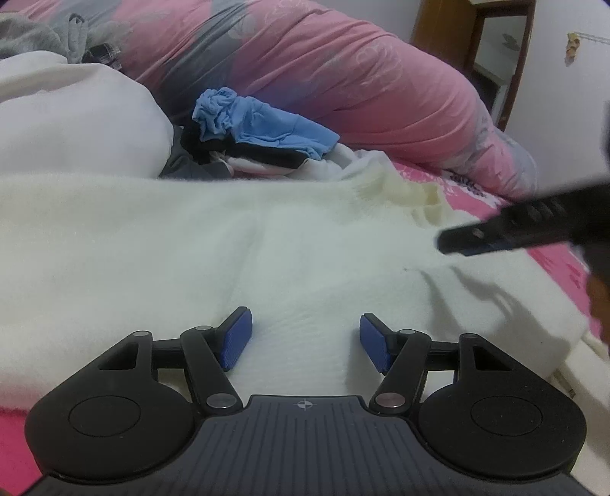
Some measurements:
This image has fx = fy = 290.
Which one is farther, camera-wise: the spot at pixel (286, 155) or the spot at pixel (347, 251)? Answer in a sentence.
The spot at pixel (286, 155) lies farther out.
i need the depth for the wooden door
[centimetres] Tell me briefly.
160.1 centimetres from the camera.
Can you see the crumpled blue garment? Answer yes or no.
yes
